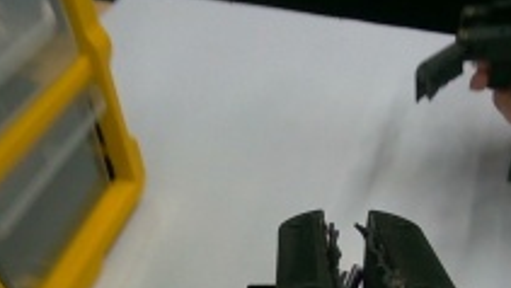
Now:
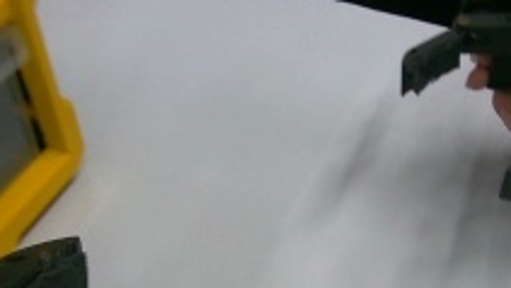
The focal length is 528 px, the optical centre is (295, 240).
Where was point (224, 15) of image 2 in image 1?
[241, 42]
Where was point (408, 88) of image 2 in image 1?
[421, 95]
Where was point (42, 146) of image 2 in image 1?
[112, 177]
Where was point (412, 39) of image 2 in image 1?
[418, 51]
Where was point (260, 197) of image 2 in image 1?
[299, 202]
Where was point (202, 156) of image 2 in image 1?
[243, 171]
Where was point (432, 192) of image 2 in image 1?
[446, 183]
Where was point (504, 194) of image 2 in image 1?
out of view
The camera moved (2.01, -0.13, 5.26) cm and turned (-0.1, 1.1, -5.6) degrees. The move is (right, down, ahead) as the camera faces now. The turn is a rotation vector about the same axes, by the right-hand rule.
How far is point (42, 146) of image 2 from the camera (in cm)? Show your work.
Match in image 1: (112, 177)
Lens distortion: small
With the camera's turn undone = (112, 177) rotated by (0.1, -1.1, 5.6) degrees = (108, 157)
Disparity in x = 108 - 42 = 66 px
Pixels from centre = 108 - 295 = -187 px
Depth = (focal length · move right - pixels from centre · move ahead) / disparity = (528 · 2.01 - (-187) · 5.26) / 66 = (1061.28 - (-983.62)) / 66 = 2044.9 / 66 = 31.0 cm
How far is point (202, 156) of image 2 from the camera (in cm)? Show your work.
Match in image 1: (243, 171)
Lens distortion: small
With the camera's turn undone = (243, 171) rotated by (0.1, -1.1, 5.6) degrees = (240, 165)
Disparity in x = 240 - 202 = 38 px
Pixels from centre = 240 - 295 = -55 px
Depth = (focal length · move right - pixels from centre · move ahead) / disparity = (528 · 2.01 - (-55) · 5.26) / 38 = (1061.28 - (-289.3)) / 38 = 1350.58 / 38 = 35.5 cm
